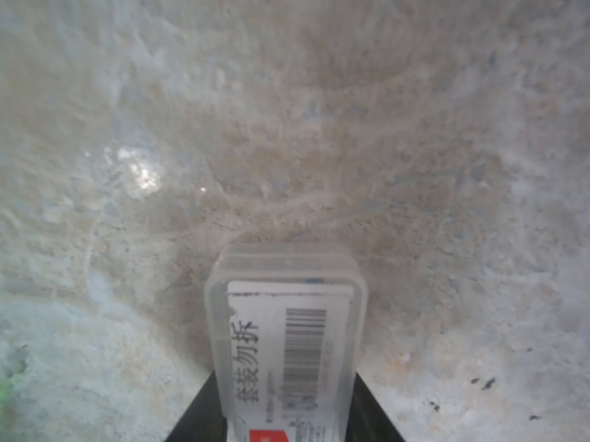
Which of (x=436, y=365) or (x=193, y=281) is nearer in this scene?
(x=193, y=281)

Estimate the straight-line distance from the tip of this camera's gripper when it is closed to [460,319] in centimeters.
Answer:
6.9

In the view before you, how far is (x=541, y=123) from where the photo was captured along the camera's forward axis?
0.244 ft

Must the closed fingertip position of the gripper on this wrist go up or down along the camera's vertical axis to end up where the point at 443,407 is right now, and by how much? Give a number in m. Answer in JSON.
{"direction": "down", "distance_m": 0.025}

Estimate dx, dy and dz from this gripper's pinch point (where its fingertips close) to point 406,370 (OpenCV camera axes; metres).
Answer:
(0.049, 0.003, 0.008)

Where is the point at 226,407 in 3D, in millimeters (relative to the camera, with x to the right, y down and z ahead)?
(-20, 51, 69)

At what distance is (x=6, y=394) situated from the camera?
7.9 cm

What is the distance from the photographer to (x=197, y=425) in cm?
6.1

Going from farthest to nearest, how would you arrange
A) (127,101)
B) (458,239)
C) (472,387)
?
(472,387), (458,239), (127,101)

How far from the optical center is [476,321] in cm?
9.6

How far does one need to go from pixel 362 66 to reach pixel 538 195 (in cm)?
7.0

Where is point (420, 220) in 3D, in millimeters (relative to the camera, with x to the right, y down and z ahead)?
(39, 0, 79)

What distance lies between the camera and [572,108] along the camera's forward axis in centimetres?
7.4

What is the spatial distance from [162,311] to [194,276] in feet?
0.055

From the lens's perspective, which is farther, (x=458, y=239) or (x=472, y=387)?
(x=472, y=387)

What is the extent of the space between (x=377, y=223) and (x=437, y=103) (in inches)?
1.32

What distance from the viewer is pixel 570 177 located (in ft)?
0.268

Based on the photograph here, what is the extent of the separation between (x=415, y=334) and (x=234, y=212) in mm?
80

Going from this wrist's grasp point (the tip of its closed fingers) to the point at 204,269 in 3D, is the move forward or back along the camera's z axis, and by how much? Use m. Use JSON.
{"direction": "back", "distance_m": 0.019}

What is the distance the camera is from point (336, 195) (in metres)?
0.073

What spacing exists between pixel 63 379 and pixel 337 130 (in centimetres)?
11.9

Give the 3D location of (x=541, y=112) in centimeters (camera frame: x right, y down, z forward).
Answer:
(6.9, -2.8, 7.3)

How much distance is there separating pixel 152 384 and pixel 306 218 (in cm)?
8.0

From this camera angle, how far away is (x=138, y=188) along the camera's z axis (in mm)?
65

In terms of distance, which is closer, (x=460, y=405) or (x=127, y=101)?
(x=127, y=101)

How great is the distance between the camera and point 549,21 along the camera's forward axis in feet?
0.217

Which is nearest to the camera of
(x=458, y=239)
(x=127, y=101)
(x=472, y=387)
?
(x=127, y=101)
